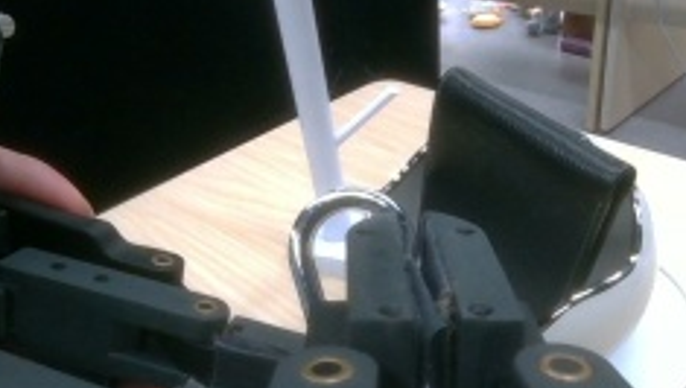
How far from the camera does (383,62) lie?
154.4cm

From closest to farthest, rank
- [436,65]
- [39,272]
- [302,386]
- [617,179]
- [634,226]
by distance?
1. [302,386]
2. [39,272]
3. [617,179]
4. [634,226]
5. [436,65]

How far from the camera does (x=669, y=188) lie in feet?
1.470

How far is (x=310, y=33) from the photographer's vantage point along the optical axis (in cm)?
35.9

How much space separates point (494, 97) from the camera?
27.5cm

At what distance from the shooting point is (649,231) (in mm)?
264

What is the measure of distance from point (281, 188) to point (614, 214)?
0.315 m

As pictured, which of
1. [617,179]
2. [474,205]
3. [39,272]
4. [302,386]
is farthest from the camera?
[474,205]

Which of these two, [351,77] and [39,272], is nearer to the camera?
[39,272]

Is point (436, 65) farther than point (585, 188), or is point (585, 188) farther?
point (436, 65)

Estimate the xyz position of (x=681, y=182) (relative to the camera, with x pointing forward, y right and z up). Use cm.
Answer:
(45.4, 24.5, 0.8)

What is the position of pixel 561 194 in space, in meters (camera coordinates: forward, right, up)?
(0.250, 0.087, 0.000)

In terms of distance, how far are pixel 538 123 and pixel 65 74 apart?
0.887 m

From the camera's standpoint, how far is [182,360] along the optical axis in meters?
0.142

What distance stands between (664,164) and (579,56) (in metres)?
1.907

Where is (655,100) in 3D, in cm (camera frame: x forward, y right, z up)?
(190.7, 94.2, 28.1)

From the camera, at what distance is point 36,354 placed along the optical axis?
14.8cm

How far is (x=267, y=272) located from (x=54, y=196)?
25.1 centimetres

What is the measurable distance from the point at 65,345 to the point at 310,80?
0.250m

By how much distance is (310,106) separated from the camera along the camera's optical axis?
377 millimetres

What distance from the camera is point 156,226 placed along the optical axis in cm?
49.4

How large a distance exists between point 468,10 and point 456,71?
104.80 inches

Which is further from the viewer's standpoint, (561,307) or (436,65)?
(436,65)
